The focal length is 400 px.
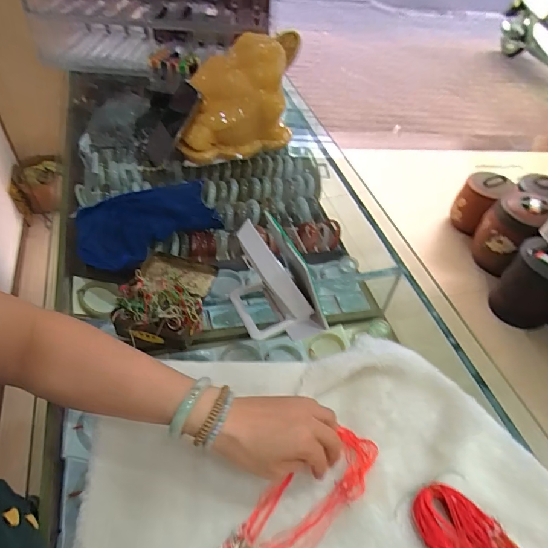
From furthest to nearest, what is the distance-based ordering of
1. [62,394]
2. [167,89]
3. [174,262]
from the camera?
[167,89] > [174,262] > [62,394]

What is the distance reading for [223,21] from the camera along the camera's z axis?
116.1cm

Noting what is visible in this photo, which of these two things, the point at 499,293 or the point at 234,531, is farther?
the point at 499,293

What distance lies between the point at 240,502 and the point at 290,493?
5.5 cm

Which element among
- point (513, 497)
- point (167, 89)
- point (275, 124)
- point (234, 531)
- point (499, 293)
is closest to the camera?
point (234, 531)

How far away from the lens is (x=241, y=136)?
2.761 ft

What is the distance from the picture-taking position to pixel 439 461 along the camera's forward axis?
17.01 inches

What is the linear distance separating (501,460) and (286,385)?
0.249 metres

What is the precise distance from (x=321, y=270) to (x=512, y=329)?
1200 mm

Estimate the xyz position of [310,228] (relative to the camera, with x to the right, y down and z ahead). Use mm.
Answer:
(73, -93, 870)

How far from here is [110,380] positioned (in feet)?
1.159

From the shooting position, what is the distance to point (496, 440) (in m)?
0.459

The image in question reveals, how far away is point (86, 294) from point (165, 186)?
0.261 meters

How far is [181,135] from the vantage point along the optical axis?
2.681 ft

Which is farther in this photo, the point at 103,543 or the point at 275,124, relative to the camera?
the point at 275,124

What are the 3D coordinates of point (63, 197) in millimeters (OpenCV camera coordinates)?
(-1030, -367, 1934)

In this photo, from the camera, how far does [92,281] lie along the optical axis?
0.670 metres

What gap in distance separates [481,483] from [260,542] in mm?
246

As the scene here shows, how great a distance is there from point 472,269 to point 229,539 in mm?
1902

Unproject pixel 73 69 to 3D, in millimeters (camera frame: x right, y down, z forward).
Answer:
(-556, -558, 1129)

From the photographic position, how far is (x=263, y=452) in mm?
356

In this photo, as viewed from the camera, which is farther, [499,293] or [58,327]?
[499,293]

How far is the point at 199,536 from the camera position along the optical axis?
383 mm
